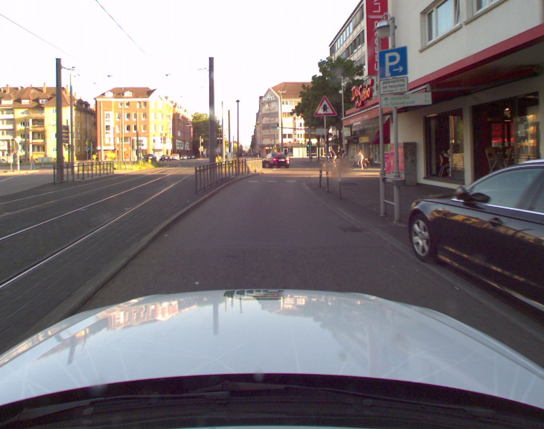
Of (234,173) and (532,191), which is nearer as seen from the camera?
(532,191)

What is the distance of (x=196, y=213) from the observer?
931cm

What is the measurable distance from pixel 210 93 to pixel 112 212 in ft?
37.6

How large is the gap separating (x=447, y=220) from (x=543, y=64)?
252 inches

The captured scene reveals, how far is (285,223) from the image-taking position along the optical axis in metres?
8.20

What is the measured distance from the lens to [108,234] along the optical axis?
664 cm

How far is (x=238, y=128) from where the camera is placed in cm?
2218

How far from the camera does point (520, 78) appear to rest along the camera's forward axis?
8.47m

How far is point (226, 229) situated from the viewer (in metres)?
7.58

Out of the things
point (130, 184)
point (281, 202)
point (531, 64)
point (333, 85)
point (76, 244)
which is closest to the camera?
point (76, 244)

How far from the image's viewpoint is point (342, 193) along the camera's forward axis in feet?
43.5

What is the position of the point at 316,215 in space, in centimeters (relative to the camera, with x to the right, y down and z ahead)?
(103, -1, 911)

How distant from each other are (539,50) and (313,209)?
587 cm

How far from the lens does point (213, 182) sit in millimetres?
16161

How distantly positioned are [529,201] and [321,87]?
124 ft

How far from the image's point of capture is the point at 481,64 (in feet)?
26.5

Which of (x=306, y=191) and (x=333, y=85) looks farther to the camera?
(x=333, y=85)

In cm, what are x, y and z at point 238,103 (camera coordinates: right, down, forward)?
(-212, -676, 2189)

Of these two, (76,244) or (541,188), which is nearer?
(541,188)

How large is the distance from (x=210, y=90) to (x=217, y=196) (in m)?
8.25

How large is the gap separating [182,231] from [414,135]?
11.3 metres

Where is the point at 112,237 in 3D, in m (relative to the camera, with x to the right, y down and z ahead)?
(-2.79, 0.38, 6.40)

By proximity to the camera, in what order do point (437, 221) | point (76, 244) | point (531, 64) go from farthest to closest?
point (531, 64) → point (76, 244) → point (437, 221)
